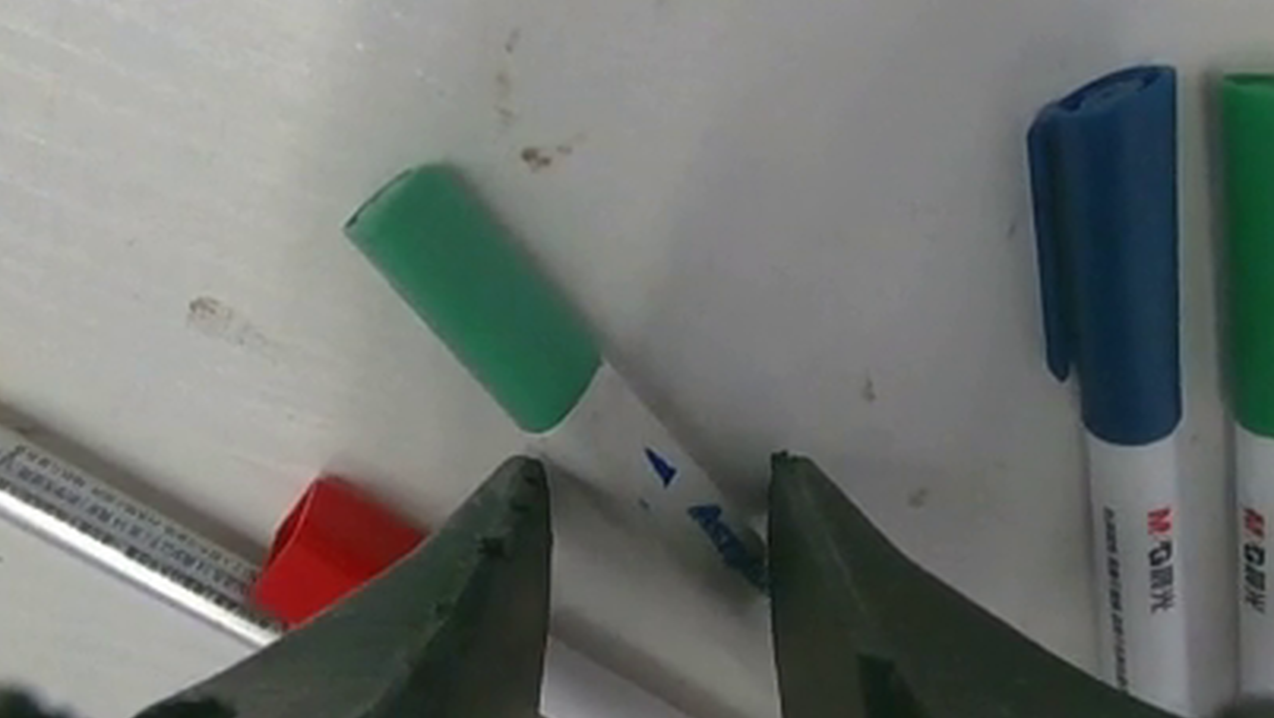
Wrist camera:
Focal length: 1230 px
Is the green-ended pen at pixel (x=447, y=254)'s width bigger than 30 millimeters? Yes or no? no
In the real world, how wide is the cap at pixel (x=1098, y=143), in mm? 14 millimeters
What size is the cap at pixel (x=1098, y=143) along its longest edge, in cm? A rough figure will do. 4 centimeters
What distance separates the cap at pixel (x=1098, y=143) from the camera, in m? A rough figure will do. 0.12 meters
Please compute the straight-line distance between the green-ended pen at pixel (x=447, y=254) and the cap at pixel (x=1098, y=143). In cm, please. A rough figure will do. 7 centimeters
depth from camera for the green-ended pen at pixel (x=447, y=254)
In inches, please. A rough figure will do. 5 inches
